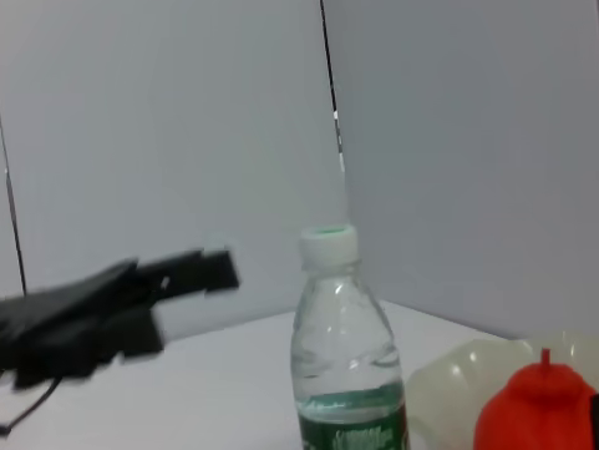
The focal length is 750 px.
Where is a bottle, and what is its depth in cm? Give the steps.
Location: (345, 355)
Endpoints: (291, 347), (393, 335)
Size in the image = √((393 − 291)² + (347 − 335)²) = 103 px
Physical size ≈ 5.5 cm
Depth = focal length × physical size / size in the image = 750 × 5.5 / 103 = 40.0 cm
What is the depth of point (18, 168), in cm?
80.2
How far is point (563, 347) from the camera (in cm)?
54.7
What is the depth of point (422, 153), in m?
0.794
